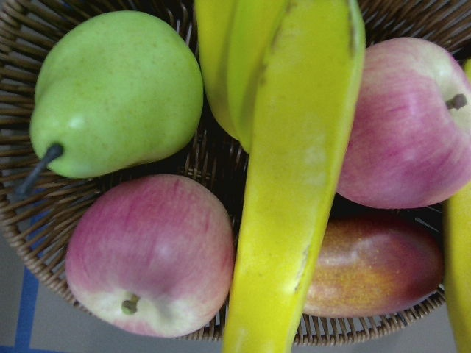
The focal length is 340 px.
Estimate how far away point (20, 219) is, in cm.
17.5
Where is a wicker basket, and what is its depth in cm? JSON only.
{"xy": [38, 223], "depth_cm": 18.2}
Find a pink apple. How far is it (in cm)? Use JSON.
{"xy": [149, 259], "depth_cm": 14.2}
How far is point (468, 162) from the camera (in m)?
0.15
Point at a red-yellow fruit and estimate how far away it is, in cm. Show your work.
Location: (380, 262)
Edge pixels: (373, 212), (373, 315)
Span in the image = 315 - 212 = 103 px
Physical span ≈ 5.7 cm
Depth = focal length · physical span / span in the image = 340 · 5.7 / 103 = 18.8 cm
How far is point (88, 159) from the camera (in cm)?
11.8
